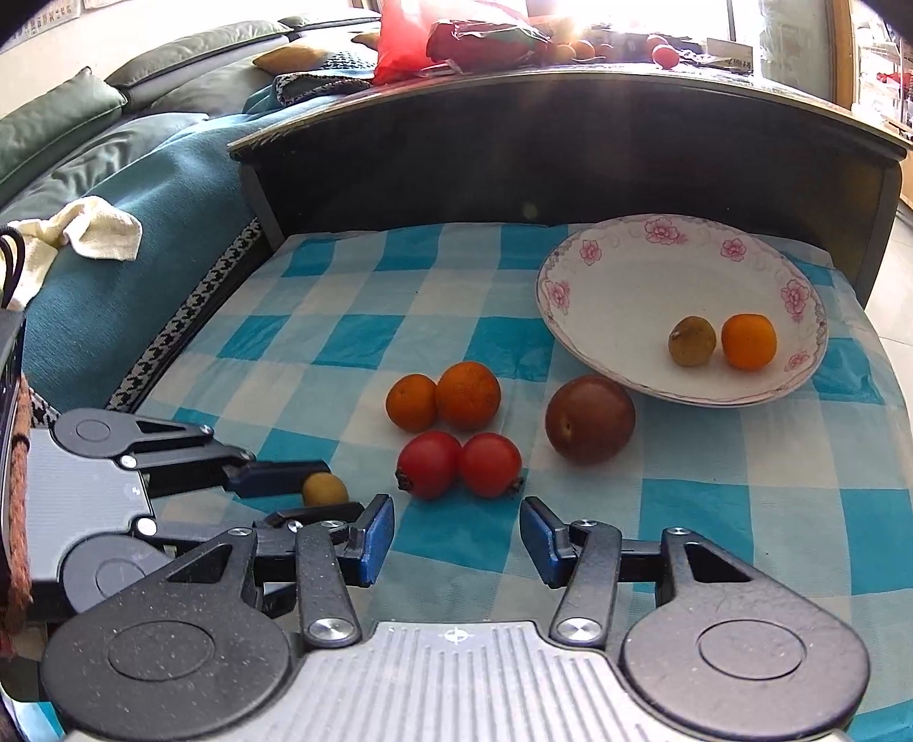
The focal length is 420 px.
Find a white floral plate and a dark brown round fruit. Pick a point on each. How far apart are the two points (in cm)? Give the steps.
White floral plate: pixel (605, 269), depth: about 26.7 cm
Dark brown round fruit: pixel (589, 418), depth: about 17.2 cm
Difference in the image plane: about 10.8 cm
Depth difference = 26.7 - 17.2 = 9.5 cm
Total distance = sqrt(difference in the image plane^2 + depth difference^2) = sqrt(10.8^2 + 9.5^2) = 14.4 cm
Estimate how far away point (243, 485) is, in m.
0.17
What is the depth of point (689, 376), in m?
0.20
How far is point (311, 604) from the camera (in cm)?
6.2
